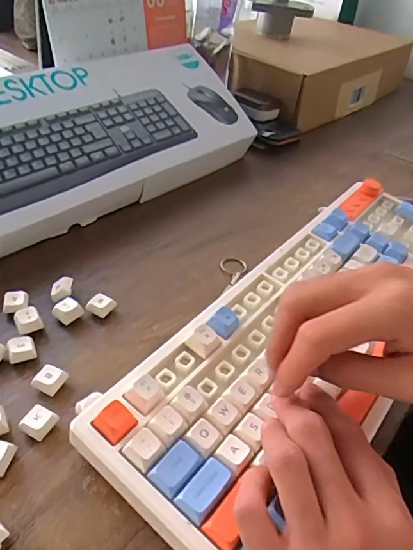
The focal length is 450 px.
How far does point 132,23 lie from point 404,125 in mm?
479

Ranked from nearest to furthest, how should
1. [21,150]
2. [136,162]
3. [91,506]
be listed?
[91,506], [21,150], [136,162]

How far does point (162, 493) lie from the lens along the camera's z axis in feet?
0.769

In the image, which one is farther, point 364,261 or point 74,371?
point 364,261

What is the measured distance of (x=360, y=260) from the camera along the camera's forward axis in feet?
1.302

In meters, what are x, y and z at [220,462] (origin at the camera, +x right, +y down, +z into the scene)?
(0.007, 0.103, 0.248)

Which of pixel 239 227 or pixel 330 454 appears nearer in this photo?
pixel 330 454

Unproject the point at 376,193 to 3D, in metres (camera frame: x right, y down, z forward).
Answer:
(0.181, -0.088, 0.486)

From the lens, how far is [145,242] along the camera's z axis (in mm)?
436

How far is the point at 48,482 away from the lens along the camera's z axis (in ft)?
0.839

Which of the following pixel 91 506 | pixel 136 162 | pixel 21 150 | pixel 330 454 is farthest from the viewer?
pixel 136 162

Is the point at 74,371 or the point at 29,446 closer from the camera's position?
the point at 29,446

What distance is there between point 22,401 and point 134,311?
0.369 ft

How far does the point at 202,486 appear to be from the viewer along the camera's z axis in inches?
9.34

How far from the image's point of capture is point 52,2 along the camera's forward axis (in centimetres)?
47.6

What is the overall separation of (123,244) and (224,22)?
397 mm

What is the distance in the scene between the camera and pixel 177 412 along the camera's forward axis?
0.856 ft

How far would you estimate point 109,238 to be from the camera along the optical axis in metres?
0.431

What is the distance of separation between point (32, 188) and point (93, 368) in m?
0.177

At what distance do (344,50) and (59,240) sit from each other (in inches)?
31.14

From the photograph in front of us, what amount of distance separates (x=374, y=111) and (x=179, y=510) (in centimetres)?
75.2

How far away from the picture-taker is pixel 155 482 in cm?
23.7

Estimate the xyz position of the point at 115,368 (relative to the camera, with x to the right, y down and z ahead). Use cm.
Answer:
(-6.5, 6.7, 32.0)
